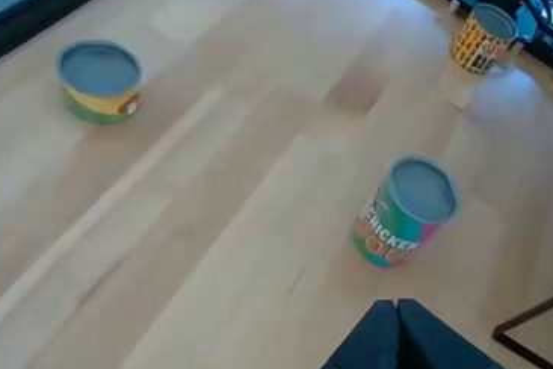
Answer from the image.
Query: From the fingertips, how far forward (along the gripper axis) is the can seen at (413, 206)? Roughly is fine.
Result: 0.28 m
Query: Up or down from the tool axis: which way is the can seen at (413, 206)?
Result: down
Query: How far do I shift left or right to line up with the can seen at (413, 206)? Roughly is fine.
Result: 0.04 m right
